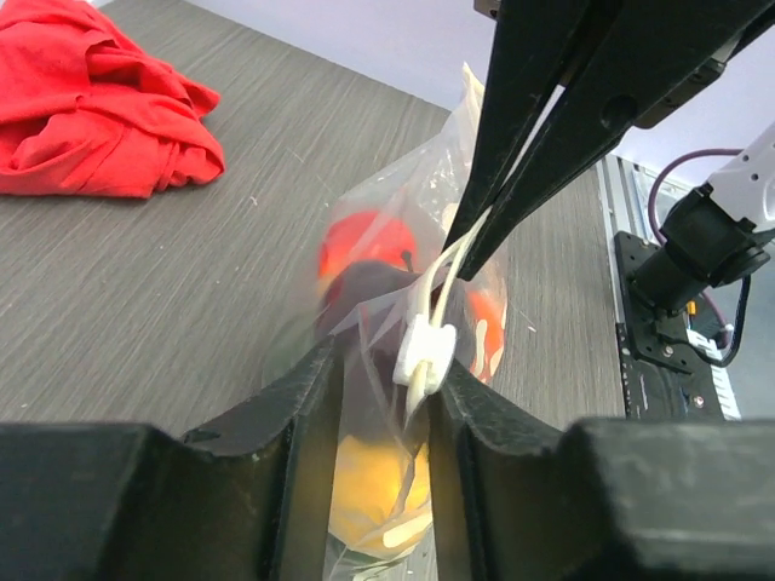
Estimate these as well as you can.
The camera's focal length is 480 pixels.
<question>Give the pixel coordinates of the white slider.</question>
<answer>(424, 351)</answer>
